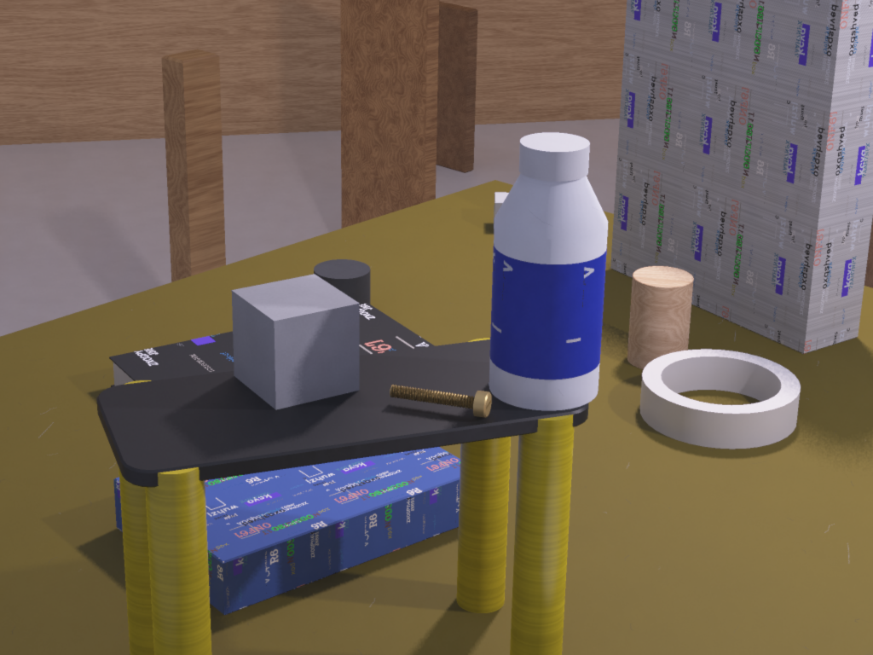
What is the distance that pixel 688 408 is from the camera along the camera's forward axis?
102.9 cm

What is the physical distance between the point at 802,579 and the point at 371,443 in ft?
0.969

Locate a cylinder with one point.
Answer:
[659, 313]

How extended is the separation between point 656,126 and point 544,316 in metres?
0.550

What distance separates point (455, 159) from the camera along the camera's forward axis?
4.247 metres

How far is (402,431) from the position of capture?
2.367 ft

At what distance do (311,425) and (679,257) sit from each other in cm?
58.6

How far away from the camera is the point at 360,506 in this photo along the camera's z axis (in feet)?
2.919

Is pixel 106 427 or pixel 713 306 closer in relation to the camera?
pixel 106 427

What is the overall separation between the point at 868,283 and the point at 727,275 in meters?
1.193

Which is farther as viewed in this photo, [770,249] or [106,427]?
[770,249]

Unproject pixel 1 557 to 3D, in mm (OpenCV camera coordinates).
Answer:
(-232, 123, 895)

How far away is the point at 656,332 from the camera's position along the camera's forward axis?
112.7cm

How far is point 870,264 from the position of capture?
233.1 centimetres

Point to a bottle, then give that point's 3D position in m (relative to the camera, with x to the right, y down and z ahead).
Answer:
[548,279], at (0.048, -0.021, 0.719)

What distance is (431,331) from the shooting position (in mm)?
1197

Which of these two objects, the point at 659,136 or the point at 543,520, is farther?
the point at 659,136

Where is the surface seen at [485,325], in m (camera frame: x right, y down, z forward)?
(0.035, -0.002, 1.209)

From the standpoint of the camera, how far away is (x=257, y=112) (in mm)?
4516
